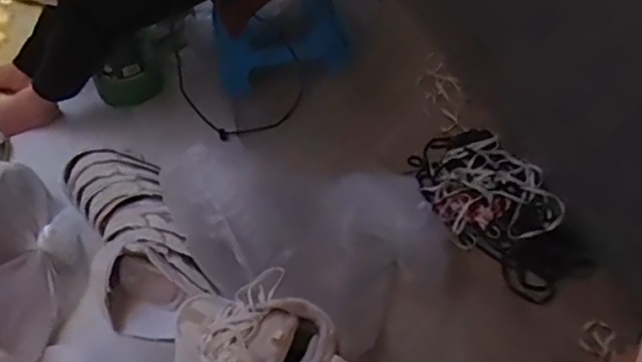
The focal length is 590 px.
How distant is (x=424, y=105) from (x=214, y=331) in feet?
2.90

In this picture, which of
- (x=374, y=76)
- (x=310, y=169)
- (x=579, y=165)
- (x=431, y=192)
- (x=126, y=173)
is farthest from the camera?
(x=310, y=169)

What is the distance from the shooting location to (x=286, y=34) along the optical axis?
1.43 m

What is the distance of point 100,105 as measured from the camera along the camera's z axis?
148.5cm

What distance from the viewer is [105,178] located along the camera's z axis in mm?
1084

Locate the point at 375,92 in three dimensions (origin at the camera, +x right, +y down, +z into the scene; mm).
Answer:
(133, -216, 1442)

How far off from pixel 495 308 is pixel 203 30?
106.1cm

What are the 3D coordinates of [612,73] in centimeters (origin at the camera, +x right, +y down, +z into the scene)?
(36.3, -13.5, 73.4)

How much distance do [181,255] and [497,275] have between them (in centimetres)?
55.6

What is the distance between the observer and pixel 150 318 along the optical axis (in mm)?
988

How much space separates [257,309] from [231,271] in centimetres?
24.2

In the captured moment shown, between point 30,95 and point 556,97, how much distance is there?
1.14 meters

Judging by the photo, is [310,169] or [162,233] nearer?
[162,233]

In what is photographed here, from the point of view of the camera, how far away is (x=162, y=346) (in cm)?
96.4

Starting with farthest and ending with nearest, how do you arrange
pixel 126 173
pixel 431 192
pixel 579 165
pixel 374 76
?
pixel 374 76 → pixel 431 192 → pixel 126 173 → pixel 579 165

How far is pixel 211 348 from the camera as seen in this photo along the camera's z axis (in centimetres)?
65.9

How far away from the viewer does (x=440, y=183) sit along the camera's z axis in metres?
1.22

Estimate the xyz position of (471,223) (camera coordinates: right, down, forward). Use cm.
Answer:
(28.9, 8.2, 113.1)

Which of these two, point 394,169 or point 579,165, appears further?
point 394,169

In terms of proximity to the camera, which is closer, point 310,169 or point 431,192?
point 431,192

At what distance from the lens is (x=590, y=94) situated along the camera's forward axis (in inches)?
33.19

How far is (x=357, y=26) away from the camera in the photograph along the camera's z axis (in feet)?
4.56

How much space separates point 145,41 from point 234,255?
79.6 centimetres
